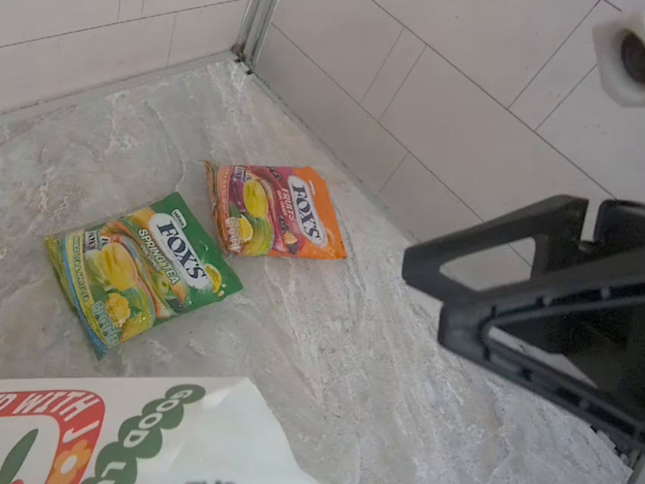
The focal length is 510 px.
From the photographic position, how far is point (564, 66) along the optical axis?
0.60m

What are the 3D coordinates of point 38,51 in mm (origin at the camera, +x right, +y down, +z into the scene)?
(-347, -217, 546)

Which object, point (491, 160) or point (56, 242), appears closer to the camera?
point (56, 242)

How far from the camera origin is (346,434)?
0.51 m

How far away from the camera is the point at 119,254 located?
47.1 cm

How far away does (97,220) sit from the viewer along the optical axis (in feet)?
1.70

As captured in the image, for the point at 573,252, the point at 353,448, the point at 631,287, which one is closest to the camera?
the point at 631,287

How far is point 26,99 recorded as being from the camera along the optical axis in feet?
1.89

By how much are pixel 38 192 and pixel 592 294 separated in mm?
513

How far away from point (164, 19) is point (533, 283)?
2.096 ft

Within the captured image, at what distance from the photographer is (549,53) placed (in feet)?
1.97

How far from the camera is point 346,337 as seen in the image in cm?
57.8

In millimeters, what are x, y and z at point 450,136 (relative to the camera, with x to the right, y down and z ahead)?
(155, -127, 700)

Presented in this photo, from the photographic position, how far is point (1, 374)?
393 millimetres

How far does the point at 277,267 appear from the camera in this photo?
590 mm

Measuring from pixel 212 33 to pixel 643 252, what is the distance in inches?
27.87

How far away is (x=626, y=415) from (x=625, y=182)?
480 mm

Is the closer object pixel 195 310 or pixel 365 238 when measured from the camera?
pixel 195 310

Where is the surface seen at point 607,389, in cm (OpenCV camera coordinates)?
(10.5, 5.2, 22.8)

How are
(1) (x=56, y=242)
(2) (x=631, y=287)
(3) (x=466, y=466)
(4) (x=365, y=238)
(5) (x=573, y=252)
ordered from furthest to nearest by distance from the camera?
(4) (x=365, y=238) → (3) (x=466, y=466) → (1) (x=56, y=242) → (5) (x=573, y=252) → (2) (x=631, y=287)

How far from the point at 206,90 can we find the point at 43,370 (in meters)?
0.44

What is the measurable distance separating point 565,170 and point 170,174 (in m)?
0.45

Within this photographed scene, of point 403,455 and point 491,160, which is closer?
point 403,455
